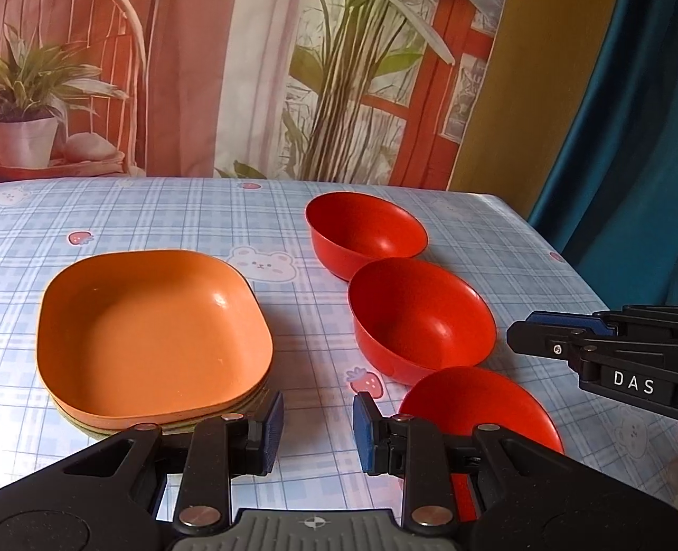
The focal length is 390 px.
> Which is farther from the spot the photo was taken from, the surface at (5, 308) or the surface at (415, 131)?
surface at (415, 131)
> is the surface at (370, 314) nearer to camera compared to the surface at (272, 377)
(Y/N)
N
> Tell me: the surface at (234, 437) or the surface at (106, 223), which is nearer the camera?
surface at (234, 437)
